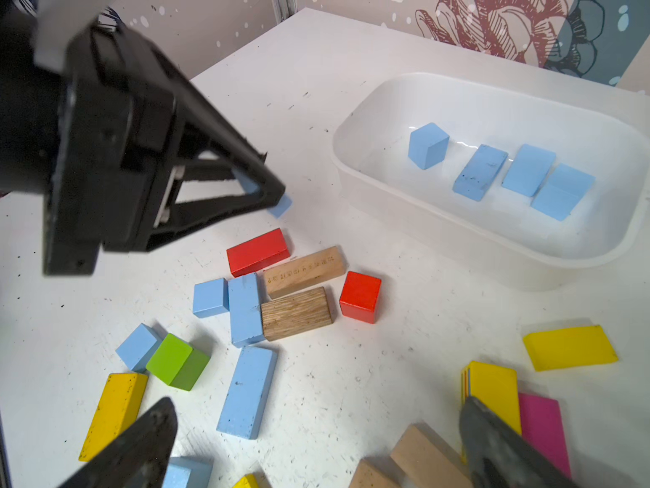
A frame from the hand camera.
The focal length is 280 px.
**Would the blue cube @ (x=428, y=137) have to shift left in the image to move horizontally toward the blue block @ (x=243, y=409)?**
yes

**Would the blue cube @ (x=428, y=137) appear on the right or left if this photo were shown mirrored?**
left

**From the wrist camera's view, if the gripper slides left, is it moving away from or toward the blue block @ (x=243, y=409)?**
toward

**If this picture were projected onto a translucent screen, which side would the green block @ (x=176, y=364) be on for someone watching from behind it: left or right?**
right

